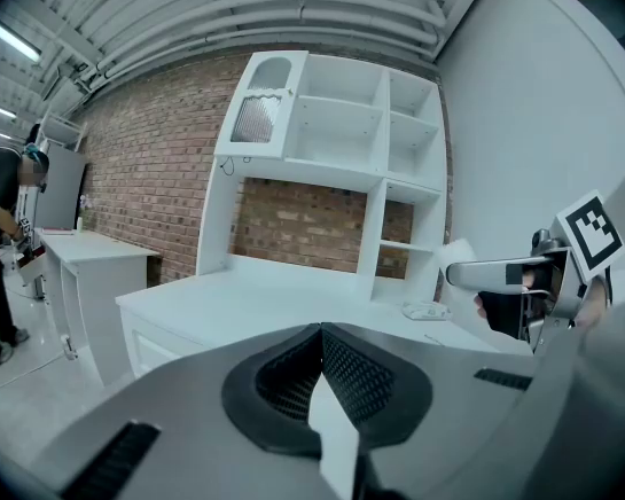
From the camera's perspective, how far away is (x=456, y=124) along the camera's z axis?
80.4 cm

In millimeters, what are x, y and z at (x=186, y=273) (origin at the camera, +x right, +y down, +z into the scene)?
(-790, 154, 951)

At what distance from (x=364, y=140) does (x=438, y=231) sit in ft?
2.032

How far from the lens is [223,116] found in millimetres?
892

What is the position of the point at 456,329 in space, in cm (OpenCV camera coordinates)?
(46.5, 26.4, 43.8)

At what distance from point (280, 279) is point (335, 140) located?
0.795 meters

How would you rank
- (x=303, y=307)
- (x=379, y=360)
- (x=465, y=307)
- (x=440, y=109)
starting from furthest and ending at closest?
1. (x=465, y=307)
2. (x=440, y=109)
3. (x=303, y=307)
4. (x=379, y=360)

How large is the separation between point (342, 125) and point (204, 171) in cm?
85.1

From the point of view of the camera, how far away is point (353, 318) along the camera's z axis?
49.4 centimetres

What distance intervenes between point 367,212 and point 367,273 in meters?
0.306

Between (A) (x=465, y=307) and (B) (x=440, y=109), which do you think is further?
(A) (x=465, y=307)

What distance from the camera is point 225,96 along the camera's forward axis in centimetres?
88.1

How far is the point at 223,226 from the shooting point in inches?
30.57

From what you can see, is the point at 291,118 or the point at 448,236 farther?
the point at 448,236

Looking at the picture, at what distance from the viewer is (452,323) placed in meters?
0.481

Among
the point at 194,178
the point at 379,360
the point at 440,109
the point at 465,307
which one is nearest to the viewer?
the point at 379,360

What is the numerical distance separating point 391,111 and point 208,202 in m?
0.878

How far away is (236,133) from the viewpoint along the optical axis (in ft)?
1.966

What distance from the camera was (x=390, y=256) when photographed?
92.8 centimetres

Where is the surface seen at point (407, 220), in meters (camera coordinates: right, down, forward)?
(0.547, -0.165, 0.912)

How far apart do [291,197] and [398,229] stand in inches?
24.63

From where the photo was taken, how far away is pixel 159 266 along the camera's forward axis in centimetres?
95.0

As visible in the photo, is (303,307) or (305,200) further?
(305,200)
